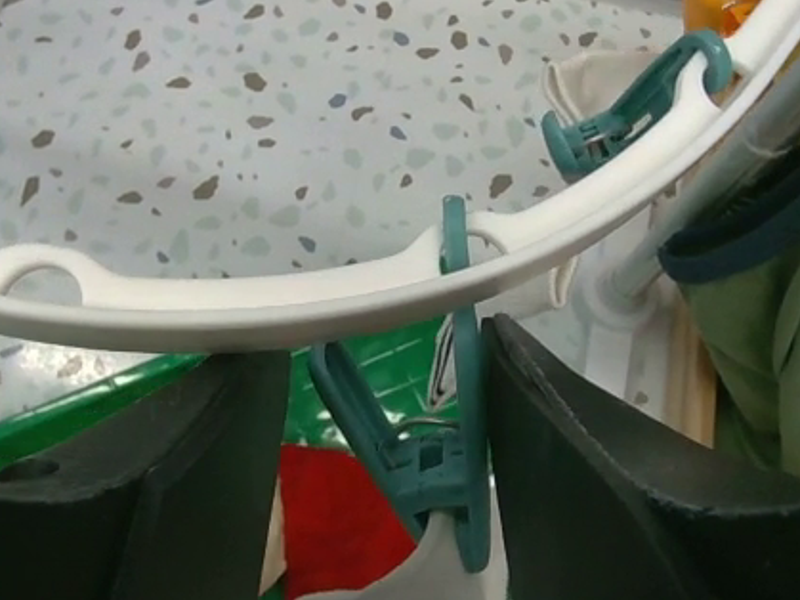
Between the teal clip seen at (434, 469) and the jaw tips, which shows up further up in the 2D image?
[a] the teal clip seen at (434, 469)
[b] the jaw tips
b
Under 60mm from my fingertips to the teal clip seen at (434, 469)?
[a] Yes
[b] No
a
